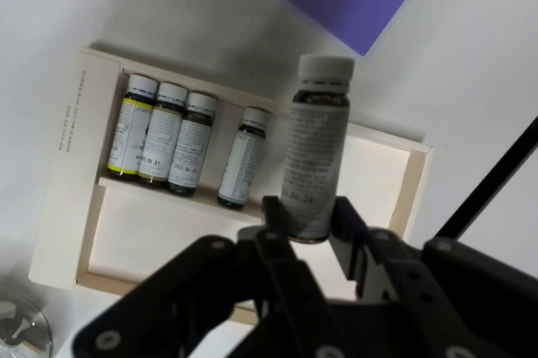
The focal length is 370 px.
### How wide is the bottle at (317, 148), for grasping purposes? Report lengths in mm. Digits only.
25

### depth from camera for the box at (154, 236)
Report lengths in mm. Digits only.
305

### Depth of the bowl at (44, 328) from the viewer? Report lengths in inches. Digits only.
12.1

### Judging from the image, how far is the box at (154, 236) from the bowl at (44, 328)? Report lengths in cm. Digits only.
12.2

